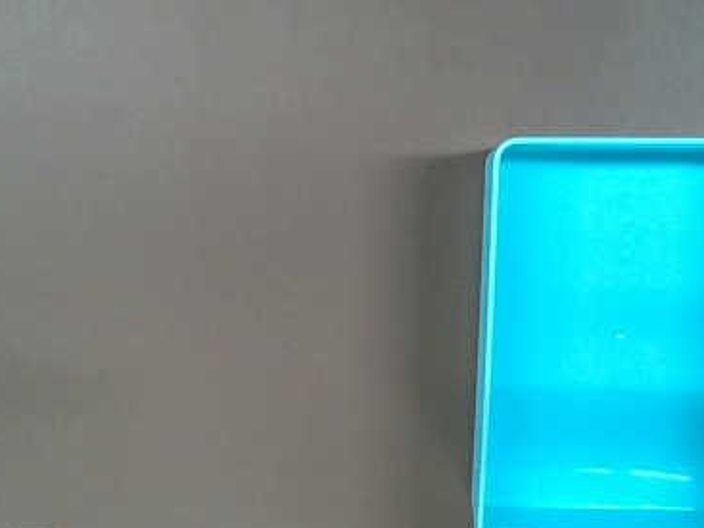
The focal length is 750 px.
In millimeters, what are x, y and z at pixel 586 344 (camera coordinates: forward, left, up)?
(564, -177, -61)

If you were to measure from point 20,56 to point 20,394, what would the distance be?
26.1 cm

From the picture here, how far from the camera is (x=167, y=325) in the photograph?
22.38 inches

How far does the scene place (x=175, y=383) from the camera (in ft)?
1.892

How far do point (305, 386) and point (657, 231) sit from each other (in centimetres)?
28.6

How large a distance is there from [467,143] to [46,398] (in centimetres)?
38.2

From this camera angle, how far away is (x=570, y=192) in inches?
21.35

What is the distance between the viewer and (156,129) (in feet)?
1.777

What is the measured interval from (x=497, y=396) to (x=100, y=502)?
33.2cm

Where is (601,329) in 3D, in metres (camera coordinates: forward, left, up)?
(0.562, -0.187, -0.049)

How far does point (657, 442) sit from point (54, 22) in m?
0.551

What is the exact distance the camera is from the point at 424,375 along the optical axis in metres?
0.570

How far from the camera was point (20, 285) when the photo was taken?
56.7 centimetres

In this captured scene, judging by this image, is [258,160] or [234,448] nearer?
[258,160]

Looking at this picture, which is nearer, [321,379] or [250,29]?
[250,29]

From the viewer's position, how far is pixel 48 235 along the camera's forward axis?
1.834 ft

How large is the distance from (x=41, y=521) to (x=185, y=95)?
0.369m

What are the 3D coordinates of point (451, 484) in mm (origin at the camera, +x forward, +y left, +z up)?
(586, -79, -175)

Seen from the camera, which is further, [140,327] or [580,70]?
[140,327]

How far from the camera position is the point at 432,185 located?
543mm

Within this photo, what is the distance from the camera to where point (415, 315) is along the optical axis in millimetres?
562
